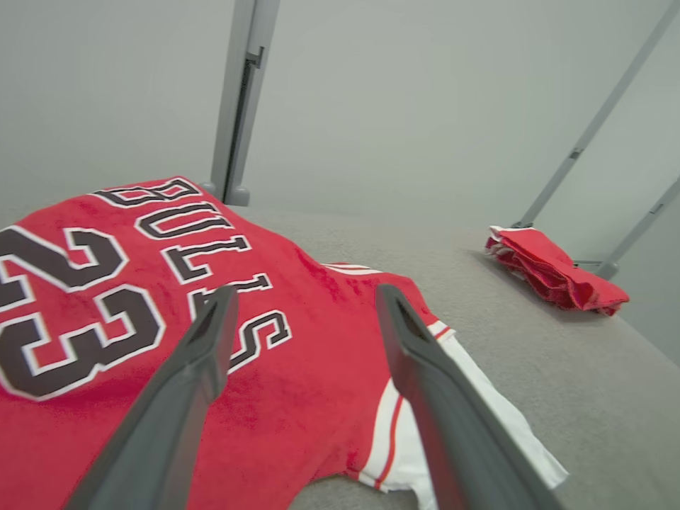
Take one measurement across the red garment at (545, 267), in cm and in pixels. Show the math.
Real size ≈ 21.1 cm
Opposite edges: (490, 228), (612, 314)
Size in the image = √((612 − 490)² + (314 − 228)²) = 149 px
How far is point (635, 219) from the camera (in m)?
1.132
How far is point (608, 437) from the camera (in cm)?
28.3
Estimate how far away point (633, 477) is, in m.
0.259
